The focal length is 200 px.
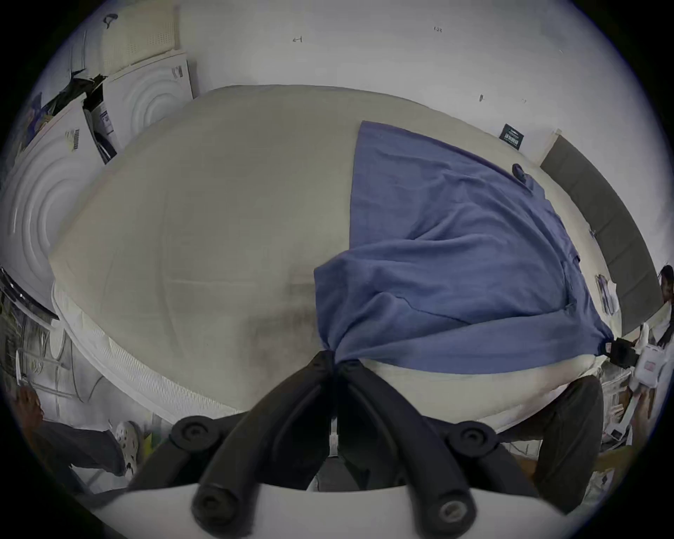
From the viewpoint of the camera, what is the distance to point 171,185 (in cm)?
22.1

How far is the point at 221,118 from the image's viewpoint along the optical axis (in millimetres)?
370

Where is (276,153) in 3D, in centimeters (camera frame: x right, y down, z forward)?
(-9.8, -18.7, 27.3)

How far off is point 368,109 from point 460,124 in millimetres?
529

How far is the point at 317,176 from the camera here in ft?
0.808

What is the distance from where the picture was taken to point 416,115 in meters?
0.530

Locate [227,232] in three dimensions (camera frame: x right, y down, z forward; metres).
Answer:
(-0.117, -0.040, 0.189)

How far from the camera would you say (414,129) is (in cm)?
41.5

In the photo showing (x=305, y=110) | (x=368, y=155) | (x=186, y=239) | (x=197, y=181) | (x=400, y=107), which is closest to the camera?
(x=186, y=239)

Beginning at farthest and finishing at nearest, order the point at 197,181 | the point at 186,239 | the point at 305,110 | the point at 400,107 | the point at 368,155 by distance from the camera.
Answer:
the point at 400,107
the point at 305,110
the point at 368,155
the point at 197,181
the point at 186,239

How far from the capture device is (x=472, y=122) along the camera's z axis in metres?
0.724

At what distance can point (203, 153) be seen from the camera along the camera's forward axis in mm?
269

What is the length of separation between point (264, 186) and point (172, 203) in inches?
5.47

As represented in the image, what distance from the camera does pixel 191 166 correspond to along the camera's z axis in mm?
247

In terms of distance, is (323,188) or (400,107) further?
(400,107)

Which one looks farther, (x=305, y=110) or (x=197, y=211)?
(x=305, y=110)

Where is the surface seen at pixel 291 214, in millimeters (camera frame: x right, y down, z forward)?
(-51, -61, 208)

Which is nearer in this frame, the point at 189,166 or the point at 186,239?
the point at 186,239

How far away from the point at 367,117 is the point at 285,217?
42.1 centimetres

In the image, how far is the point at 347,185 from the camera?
243mm

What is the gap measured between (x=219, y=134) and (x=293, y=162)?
9.15 inches

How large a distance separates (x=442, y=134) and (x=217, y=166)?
1.920 feet

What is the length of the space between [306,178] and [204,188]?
0.143 metres
